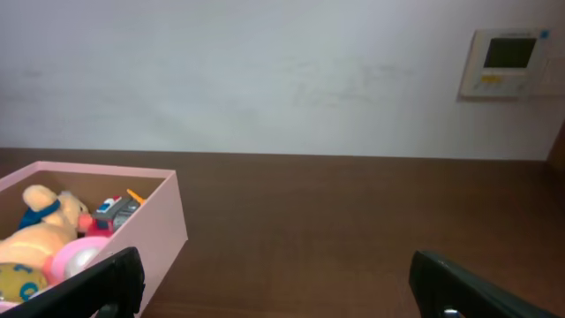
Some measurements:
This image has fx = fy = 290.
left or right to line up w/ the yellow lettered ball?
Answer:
Left, I think.
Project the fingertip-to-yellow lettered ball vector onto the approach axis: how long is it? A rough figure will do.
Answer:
Close to 11 centimetres.
